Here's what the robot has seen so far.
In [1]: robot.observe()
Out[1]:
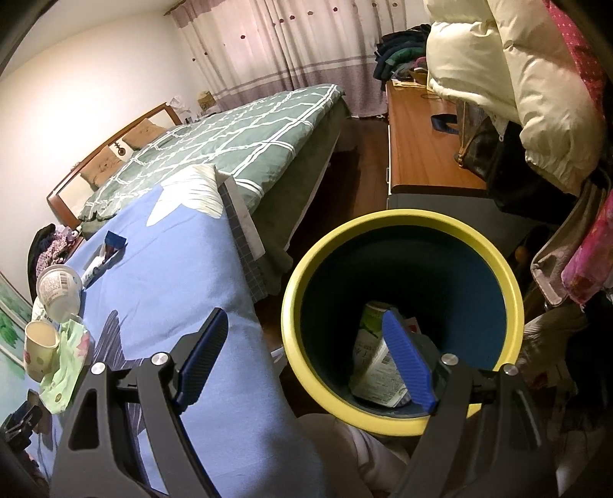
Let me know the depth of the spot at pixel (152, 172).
Roughly 1.33 meters.
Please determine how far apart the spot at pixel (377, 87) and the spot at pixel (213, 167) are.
It's about 2.55 meters.
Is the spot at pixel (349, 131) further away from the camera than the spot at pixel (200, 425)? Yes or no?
Yes.
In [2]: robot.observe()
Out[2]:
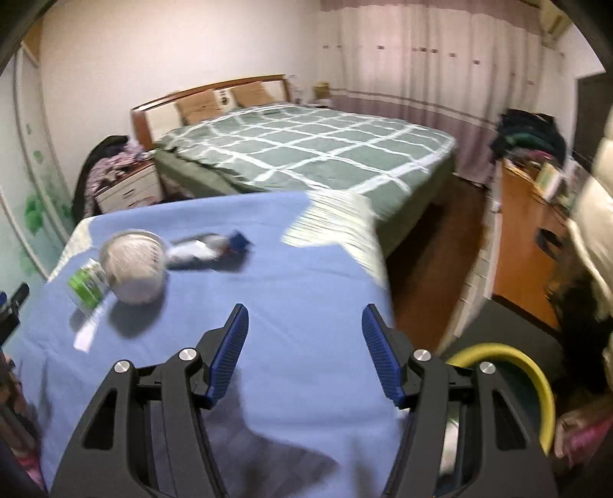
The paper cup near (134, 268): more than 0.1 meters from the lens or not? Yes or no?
Yes.
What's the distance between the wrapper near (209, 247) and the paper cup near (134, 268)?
Roughly 0.10 meters in a straight line.
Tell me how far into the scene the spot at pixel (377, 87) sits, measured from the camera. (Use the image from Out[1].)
The spot at pixel (377, 87) sits about 2.07 meters away.
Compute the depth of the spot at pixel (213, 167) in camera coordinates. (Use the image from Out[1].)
Its depth is about 0.40 meters.
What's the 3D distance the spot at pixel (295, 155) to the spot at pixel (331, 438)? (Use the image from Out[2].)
The distance is about 1.13 meters.
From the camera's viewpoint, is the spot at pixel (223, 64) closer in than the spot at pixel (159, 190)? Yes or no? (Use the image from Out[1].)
No.
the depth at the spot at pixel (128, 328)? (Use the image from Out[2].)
The depth is 0.21 meters.
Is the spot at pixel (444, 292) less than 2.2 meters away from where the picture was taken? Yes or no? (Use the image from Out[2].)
Yes.
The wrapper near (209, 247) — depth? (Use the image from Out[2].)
0.28 meters or so.
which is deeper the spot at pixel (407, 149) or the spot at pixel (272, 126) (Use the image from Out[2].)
My answer is the spot at pixel (272, 126).
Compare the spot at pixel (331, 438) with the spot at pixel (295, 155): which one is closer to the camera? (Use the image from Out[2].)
It's the spot at pixel (331, 438).
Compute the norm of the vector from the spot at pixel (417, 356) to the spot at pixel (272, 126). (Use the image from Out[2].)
Somewhere around 1.94 meters.
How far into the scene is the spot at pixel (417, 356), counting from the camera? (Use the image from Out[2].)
The depth is 0.07 meters.
